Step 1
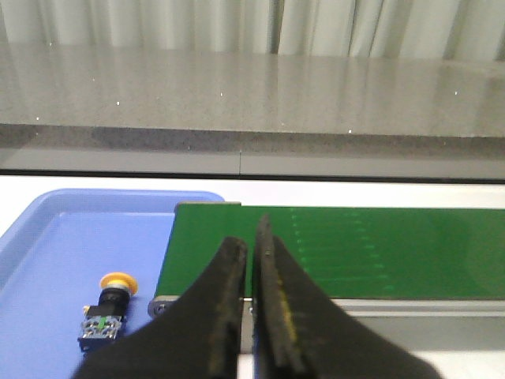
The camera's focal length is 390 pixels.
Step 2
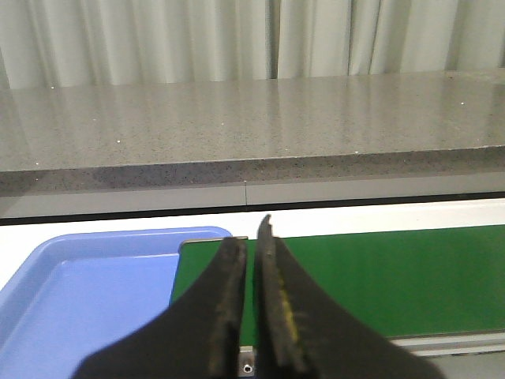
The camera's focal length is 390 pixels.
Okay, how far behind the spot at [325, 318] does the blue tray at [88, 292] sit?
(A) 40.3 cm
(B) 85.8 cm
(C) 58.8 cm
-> A
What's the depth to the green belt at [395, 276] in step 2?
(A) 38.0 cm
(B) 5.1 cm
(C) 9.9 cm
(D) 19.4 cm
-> A
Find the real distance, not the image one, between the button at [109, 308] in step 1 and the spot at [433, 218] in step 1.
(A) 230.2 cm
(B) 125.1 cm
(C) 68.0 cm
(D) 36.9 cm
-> D
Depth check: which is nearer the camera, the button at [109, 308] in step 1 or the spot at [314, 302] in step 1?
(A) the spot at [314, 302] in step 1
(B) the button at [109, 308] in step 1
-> A
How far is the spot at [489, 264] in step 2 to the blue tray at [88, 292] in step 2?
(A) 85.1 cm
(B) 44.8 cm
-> B
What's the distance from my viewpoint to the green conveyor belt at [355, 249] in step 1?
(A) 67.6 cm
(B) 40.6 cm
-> B
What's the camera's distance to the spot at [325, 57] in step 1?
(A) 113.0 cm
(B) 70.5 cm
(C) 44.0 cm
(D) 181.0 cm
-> A
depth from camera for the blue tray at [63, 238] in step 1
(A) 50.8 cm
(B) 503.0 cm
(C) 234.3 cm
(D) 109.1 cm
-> A
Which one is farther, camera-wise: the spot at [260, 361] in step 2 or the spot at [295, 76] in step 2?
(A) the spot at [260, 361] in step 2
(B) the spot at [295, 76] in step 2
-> B
